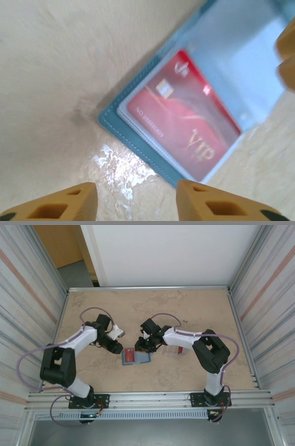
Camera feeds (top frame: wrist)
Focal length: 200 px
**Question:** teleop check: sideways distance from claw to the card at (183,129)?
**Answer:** 33 mm right.

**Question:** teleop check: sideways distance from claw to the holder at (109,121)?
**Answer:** 16 mm left.

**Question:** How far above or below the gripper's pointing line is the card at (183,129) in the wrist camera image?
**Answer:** 6 mm up.

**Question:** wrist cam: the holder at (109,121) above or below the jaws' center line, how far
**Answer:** 15 mm up.

